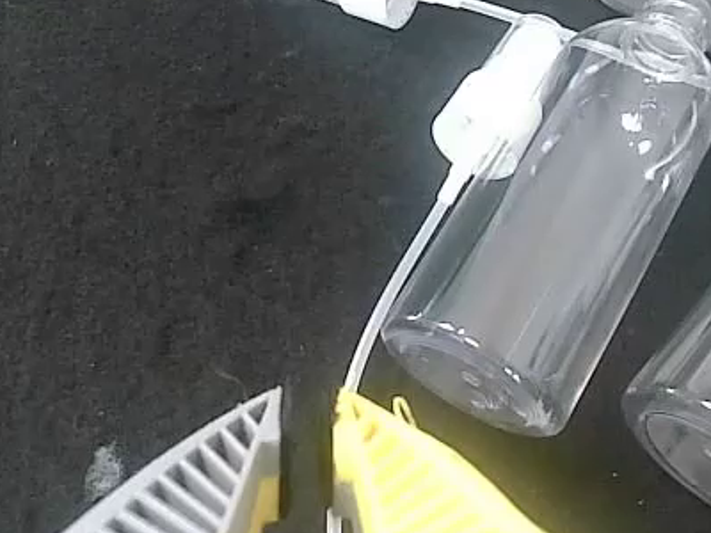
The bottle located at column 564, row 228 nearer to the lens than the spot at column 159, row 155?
yes

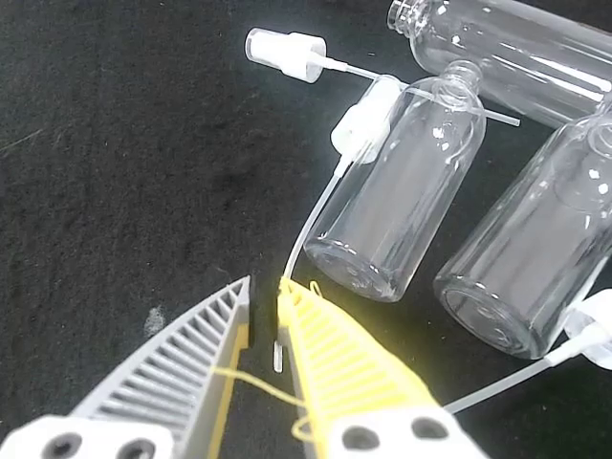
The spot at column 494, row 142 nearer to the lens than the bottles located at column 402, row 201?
no

